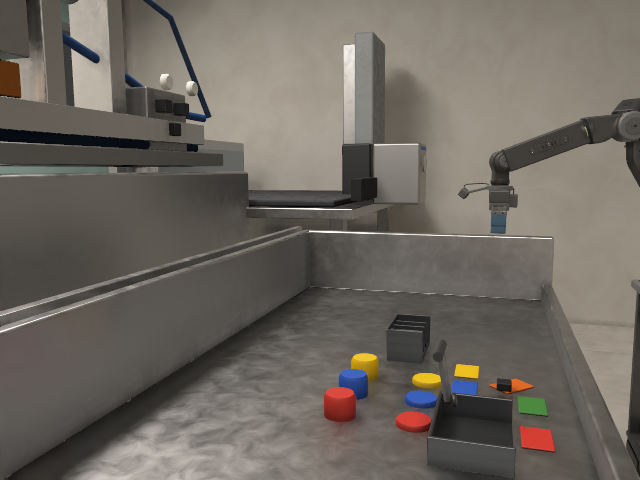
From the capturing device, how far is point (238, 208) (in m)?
3.070

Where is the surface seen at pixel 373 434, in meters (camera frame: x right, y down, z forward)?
(0.107, 0.391, 1.125)

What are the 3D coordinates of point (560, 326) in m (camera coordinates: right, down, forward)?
(0.701, 0.252, 1.633)

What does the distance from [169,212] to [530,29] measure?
329.1 cm

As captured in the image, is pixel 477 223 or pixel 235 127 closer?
pixel 477 223

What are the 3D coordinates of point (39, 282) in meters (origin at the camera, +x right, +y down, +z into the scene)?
(-0.874, 0.132, 1.744)

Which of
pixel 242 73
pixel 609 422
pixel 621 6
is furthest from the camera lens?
pixel 242 73

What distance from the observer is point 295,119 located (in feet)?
16.213

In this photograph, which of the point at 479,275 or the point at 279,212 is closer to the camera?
the point at 479,275

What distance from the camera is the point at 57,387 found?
1072 mm

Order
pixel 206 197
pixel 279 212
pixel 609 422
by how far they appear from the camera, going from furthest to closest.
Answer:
pixel 279 212 > pixel 206 197 > pixel 609 422

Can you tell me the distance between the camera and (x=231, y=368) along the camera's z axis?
4.937 ft

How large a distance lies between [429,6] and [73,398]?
13.940 ft

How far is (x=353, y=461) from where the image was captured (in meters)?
1.021

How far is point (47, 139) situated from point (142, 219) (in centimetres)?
46.5

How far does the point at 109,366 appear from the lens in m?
1.216

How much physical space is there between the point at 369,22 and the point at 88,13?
9.169ft

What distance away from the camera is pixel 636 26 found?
407.6 cm

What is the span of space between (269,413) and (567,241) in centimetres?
379.2

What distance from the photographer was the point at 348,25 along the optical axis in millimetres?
4702

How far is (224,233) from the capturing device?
292.1 cm

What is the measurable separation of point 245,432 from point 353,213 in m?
1.963

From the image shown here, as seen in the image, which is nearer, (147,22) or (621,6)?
(621,6)
